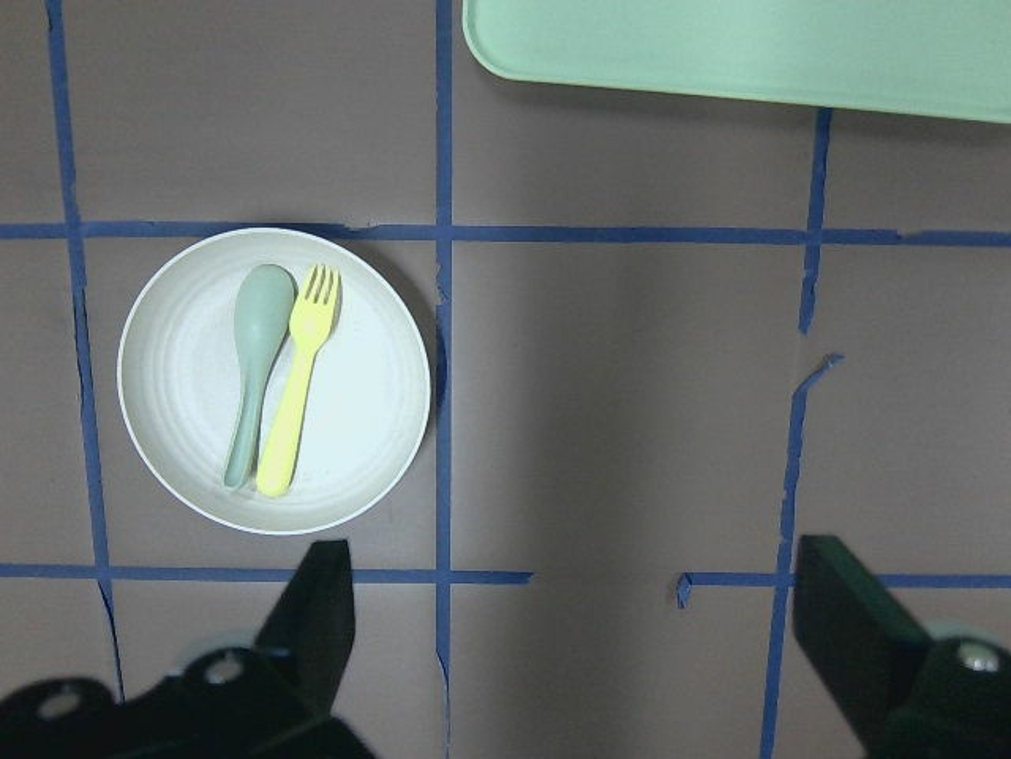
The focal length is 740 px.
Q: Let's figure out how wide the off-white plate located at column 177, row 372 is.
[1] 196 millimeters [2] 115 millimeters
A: 1
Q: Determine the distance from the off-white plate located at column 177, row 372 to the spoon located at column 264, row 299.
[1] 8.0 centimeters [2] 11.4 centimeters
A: 1
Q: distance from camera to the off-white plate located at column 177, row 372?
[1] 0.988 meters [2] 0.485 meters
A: 2
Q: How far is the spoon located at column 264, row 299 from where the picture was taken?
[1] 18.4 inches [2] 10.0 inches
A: 1
